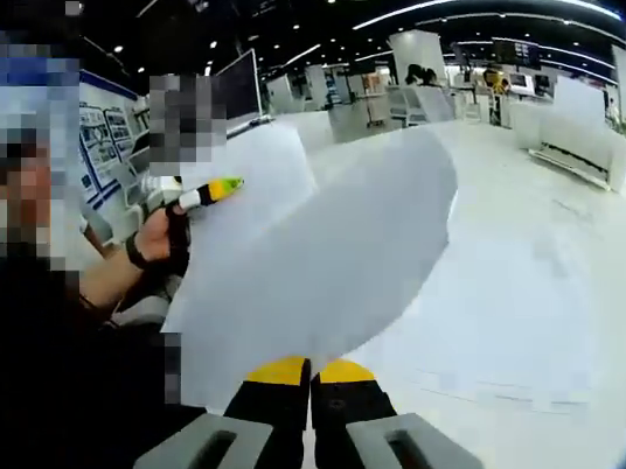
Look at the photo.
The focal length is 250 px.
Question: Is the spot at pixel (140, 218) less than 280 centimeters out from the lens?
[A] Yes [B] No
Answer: [A]

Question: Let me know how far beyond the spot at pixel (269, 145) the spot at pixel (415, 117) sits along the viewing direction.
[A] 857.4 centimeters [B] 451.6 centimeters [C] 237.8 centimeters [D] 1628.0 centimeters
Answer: [C]

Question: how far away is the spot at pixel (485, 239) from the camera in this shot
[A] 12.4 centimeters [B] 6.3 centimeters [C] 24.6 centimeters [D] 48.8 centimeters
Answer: [C]

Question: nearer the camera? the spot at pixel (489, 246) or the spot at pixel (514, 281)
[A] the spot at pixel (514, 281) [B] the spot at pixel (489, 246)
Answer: [A]

